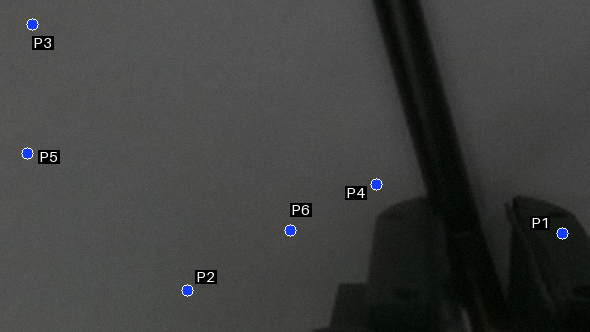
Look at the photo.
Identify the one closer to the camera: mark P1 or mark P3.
Pretty sure it's mark P1.
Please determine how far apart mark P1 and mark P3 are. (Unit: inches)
Somewhere around 3 inches.
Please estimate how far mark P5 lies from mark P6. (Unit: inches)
Best guess: 2 inches.
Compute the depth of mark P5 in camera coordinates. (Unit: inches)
Somewhere near 4 inches.
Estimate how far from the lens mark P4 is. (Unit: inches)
It's about 4 inches away.
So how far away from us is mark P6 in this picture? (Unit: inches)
Close to 4 inches.
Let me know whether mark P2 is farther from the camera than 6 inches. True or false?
False
